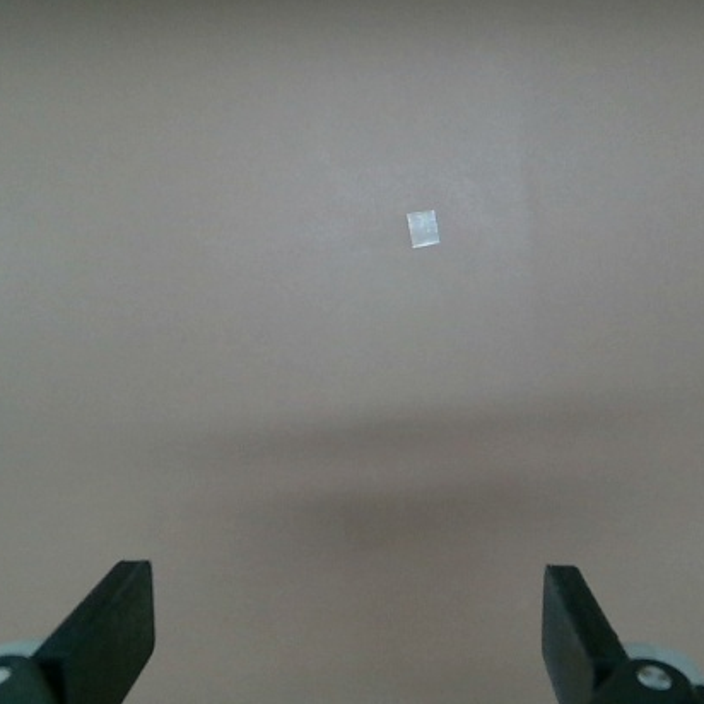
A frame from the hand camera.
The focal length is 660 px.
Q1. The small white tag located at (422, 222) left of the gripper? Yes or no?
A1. no

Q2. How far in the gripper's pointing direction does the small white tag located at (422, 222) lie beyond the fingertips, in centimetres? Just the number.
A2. 42.7

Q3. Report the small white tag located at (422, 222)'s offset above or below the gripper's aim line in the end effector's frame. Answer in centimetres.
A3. 11.7 up

